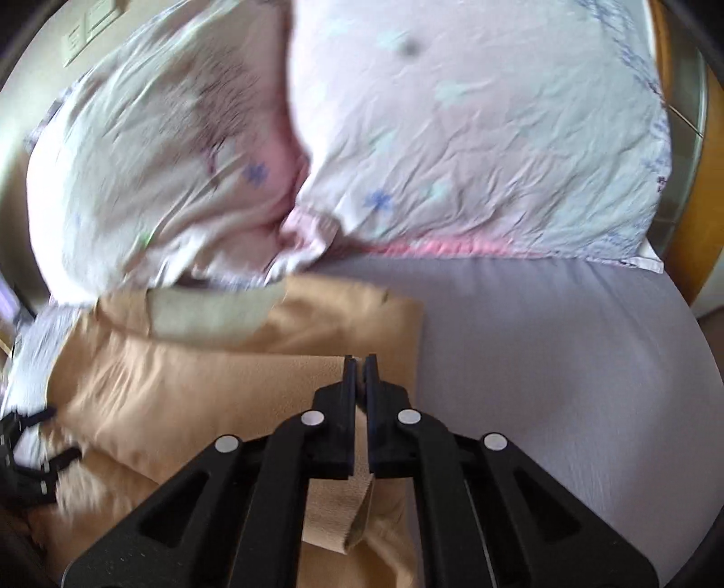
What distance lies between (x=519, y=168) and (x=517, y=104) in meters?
0.051

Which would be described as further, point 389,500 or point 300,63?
point 300,63

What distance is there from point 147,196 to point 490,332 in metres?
0.330

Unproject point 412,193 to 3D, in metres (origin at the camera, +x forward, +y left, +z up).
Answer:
(0.203, -0.039, 0.080)

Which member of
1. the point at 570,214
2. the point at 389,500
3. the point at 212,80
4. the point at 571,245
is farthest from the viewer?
the point at 571,245

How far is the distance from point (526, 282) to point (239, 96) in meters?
0.313

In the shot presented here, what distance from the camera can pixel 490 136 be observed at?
0.156 metres

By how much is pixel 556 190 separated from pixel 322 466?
24.3 centimetres

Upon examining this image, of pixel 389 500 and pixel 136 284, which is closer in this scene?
pixel 389 500

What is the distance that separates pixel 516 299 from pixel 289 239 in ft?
0.725

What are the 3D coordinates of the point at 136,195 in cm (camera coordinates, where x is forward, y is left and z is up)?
(19.0, 21.7, 9.8)

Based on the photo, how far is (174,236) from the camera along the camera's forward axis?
0.223 metres

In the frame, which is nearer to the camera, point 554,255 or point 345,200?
point 345,200

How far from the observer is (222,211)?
22.8cm

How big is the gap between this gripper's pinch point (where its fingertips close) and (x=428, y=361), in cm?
7.6

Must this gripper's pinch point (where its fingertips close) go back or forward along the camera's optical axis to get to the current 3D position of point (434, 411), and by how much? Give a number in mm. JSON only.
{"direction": "forward", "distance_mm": 33}

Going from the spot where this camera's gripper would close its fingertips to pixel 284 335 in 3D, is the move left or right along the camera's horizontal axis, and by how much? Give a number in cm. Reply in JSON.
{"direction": "left", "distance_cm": 6.1}

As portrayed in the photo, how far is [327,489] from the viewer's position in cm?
12.0

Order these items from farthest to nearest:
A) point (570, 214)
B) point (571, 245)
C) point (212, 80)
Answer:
point (571, 245), point (570, 214), point (212, 80)

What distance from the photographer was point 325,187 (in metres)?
0.216

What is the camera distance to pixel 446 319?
0.701 feet

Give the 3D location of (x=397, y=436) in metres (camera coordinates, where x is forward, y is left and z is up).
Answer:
(0.072, -0.010, -0.040)

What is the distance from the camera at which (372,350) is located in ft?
0.608

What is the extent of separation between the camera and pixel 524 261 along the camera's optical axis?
0.830ft

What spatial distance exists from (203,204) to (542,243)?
332mm

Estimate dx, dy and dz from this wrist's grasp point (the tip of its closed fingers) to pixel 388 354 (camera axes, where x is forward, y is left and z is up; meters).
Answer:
(0.051, -0.017, -0.002)

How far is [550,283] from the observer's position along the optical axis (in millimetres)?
227
